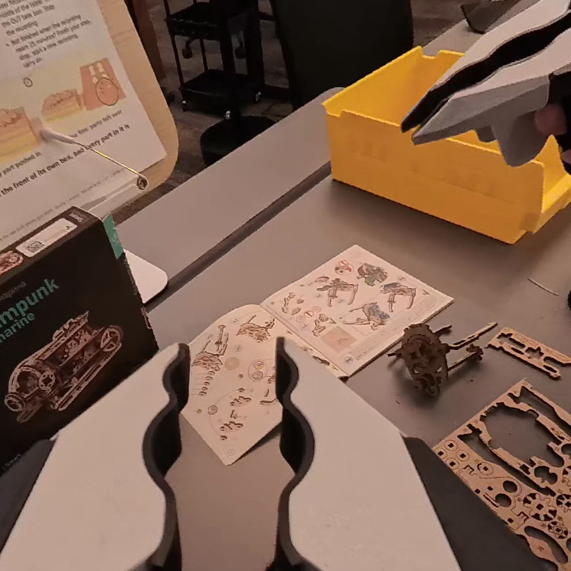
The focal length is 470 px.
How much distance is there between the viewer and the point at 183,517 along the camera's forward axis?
1.134 feet

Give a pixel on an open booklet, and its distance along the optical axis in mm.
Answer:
(318,337), 493 mm

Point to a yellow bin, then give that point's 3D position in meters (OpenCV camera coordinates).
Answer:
[445,178], at (0.176, -0.108, 0.602)

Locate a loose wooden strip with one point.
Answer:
(536, 351)

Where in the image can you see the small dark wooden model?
(422, 359)

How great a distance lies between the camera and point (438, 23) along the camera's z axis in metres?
3.469

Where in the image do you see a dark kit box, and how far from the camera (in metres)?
(17, 351), 0.343 metres

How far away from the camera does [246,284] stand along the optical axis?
56.9cm

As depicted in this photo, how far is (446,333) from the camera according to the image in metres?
0.492

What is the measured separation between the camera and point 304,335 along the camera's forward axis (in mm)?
496

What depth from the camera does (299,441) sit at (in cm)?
9.6

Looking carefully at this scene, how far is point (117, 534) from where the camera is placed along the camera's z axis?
0.065m

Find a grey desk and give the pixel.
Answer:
[431,223]

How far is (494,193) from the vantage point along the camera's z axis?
1.875ft
